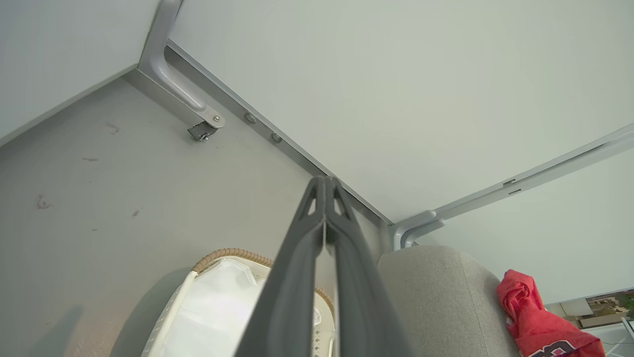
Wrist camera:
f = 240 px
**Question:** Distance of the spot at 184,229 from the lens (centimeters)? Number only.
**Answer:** 48.6

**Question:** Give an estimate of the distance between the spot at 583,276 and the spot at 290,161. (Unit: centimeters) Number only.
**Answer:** 139.4

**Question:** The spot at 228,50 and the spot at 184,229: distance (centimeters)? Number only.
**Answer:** 43.0

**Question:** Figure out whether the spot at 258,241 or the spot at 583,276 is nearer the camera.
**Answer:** spot at 258,241

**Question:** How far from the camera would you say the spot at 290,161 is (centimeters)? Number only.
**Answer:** 82.0

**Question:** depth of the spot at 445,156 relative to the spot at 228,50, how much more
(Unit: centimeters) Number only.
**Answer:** 12.2

